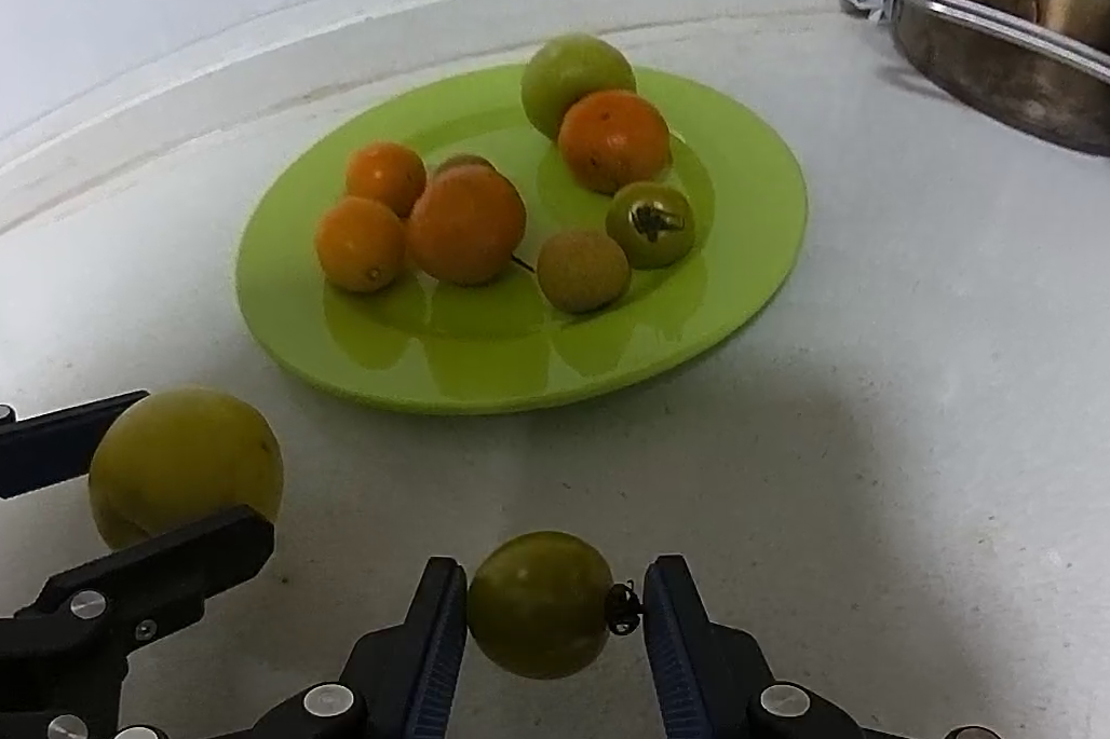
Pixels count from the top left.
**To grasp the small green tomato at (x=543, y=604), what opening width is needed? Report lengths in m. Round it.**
My estimate is 0.03 metres.

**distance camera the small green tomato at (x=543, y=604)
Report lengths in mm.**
About 114 millimetres from the camera.

